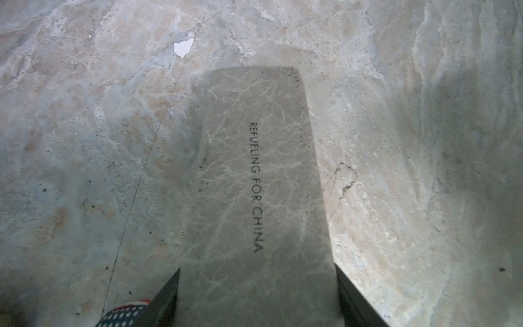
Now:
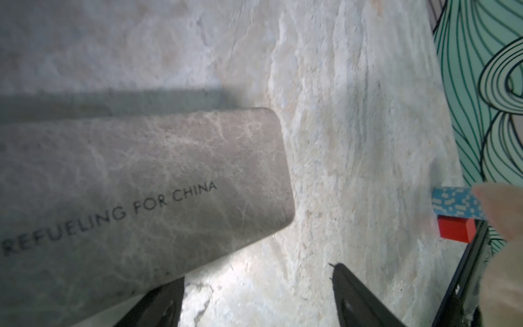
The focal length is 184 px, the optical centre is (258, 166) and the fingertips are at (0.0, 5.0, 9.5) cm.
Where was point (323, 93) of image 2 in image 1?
[466, 60]
